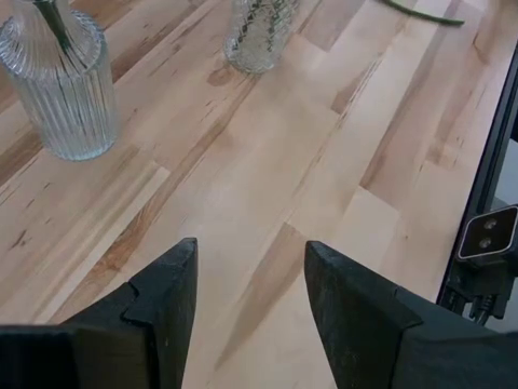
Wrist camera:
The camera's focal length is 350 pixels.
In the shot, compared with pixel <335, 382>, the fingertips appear higher.
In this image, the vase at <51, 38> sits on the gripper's left.
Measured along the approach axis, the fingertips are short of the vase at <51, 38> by 99 millimeters.
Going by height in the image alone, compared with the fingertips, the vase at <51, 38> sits higher.
